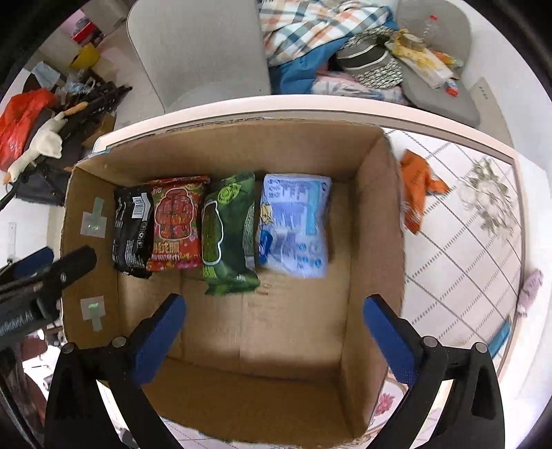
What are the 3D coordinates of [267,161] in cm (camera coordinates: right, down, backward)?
(-0.7, -6.8, -19.2)

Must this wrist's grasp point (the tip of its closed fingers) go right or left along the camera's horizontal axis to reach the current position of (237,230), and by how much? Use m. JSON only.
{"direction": "left", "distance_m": 0.036}

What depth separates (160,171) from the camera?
0.210 m

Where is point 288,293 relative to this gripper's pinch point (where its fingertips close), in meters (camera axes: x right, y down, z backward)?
(0.015, 0.028, -0.099)

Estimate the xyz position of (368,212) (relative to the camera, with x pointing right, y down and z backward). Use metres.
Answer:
(0.083, -0.019, -0.174)

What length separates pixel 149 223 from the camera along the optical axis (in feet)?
0.765

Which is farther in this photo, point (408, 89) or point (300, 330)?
point (408, 89)

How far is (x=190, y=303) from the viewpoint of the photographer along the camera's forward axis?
24.1 cm

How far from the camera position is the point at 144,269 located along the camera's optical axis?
0.763ft

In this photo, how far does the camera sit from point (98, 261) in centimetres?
21.8

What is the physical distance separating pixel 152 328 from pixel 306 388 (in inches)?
8.08

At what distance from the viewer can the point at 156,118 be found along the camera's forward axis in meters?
0.275

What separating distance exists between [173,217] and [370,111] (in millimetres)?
290

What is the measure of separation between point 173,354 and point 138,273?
12.2 centimetres

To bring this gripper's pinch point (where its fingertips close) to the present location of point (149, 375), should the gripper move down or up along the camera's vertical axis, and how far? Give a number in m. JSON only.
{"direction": "down", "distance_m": 0.020}

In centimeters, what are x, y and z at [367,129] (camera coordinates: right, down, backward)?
(6.7, -7.5, -12.8)

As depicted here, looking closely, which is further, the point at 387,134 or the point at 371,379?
the point at 387,134

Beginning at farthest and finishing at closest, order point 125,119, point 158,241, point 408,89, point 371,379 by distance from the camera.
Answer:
point 125,119
point 408,89
point 158,241
point 371,379

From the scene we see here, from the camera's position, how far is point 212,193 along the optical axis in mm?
204

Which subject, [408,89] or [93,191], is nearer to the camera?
[93,191]

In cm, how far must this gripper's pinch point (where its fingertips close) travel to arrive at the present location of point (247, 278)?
6.0

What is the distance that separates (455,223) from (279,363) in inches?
11.81

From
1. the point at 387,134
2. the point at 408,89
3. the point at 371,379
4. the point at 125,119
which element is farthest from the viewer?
the point at 125,119

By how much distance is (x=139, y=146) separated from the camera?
0.508ft

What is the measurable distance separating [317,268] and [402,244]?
0.289 ft

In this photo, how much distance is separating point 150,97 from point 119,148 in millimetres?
1566

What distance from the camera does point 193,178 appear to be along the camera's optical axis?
0.727 feet
